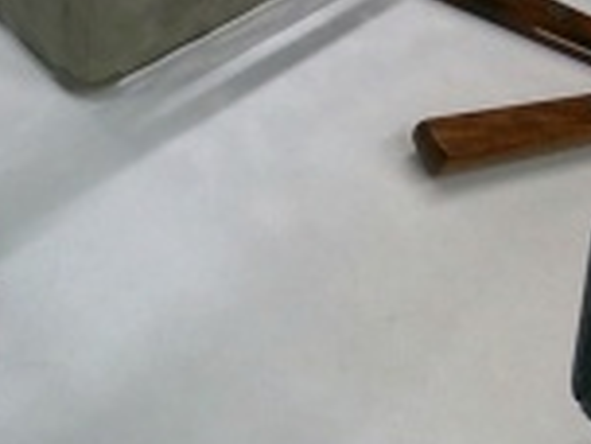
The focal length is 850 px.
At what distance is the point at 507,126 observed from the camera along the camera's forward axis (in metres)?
0.247

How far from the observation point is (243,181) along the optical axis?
0.229 metres

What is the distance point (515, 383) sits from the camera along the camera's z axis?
21.3 centimetres

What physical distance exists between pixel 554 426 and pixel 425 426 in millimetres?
33

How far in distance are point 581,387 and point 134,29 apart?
0.160 metres

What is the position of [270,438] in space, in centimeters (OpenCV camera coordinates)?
(-0.6, 4.8, 18.9)

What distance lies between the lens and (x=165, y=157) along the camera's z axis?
22.7 cm

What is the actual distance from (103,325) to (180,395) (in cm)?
2.5

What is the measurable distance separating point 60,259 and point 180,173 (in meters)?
0.042

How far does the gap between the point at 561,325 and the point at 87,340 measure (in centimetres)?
12.2

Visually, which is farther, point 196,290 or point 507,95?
point 507,95

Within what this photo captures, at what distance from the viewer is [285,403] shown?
7.66 inches

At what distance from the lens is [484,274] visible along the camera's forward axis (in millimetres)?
230

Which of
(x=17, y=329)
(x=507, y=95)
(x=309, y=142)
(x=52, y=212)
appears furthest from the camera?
(x=507, y=95)

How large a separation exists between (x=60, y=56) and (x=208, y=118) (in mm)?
45

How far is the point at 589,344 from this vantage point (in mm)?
100

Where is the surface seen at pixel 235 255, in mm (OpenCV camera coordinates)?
(-16, 8, 215)

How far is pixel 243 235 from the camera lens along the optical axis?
21.8 centimetres

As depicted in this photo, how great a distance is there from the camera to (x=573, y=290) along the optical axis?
234 millimetres

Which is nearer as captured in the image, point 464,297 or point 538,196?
point 464,297

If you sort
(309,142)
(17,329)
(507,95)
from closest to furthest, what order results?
(17,329)
(309,142)
(507,95)

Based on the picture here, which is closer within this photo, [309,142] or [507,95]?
[309,142]

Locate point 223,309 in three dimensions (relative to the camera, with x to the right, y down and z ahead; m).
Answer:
(-0.018, 0.021, 0.204)
